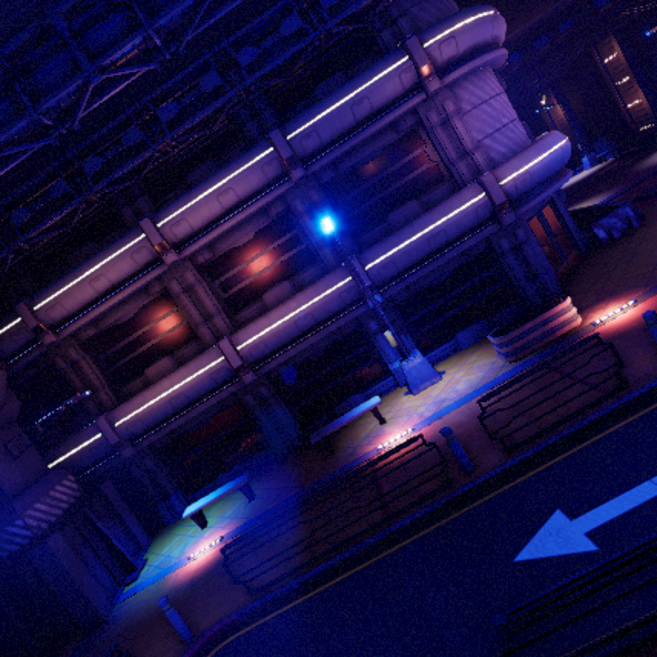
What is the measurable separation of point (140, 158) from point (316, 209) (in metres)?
5.88

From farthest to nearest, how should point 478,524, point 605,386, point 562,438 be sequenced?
point 605,386 > point 562,438 > point 478,524

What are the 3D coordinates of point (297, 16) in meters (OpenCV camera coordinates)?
(-0.85, -7.90, 12.65)

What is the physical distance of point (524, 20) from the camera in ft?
76.7

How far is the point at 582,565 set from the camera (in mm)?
6824

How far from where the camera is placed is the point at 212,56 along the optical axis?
41.8 feet

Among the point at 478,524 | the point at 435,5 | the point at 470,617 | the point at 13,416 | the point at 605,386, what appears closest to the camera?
the point at 470,617

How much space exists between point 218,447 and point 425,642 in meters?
12.1

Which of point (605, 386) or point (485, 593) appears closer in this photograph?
point (485, 593)

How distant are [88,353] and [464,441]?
1310 cm

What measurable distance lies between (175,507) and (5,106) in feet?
45.2

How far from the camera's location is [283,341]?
16.3 metres

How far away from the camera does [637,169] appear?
96.3ft

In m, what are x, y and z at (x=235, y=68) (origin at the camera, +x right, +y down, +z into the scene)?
(-2.44, -6.70, 12.75)

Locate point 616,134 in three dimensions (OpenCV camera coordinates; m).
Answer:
(21.10, -14.29, 38.33)

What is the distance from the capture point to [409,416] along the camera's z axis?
14451mm

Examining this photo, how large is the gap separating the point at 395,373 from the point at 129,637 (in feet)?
35.7

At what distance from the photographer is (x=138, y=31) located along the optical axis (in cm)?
831

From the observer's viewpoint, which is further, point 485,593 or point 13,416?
point 13,416

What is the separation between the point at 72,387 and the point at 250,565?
992 cm

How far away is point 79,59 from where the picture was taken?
27.4 ft

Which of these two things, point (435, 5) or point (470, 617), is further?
point (435, 5)

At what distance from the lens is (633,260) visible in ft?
52.9
